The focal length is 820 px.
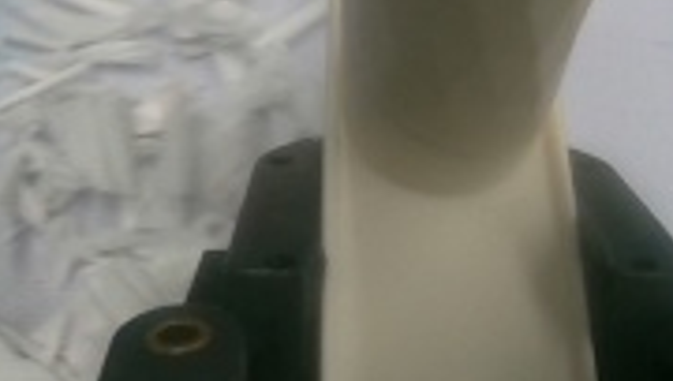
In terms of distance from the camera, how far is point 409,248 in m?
0.089

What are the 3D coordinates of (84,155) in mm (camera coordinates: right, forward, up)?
(-55, 181, 8)

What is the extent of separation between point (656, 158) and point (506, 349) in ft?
0.617

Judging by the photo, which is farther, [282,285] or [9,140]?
[9,140]

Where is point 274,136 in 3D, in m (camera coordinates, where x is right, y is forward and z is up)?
(-0.015, 0.200, 0.013)

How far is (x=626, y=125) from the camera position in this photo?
0.826 feet

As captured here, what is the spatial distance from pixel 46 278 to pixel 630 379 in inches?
4.79

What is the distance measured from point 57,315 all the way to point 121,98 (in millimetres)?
55

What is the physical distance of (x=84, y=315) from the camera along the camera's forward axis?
6.43 inches

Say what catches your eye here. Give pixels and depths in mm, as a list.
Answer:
- handle (469, 300): 85 mm

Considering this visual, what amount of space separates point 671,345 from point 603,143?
0.176 meters

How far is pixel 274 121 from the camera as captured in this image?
202mm

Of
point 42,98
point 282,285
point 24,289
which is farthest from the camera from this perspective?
point 42,98

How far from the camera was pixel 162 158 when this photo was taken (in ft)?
0.611

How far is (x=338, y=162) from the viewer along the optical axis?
0.096m

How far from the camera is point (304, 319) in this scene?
0.264 ft

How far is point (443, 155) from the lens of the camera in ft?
0.308

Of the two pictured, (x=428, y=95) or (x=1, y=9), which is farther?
(x=1, y=9)
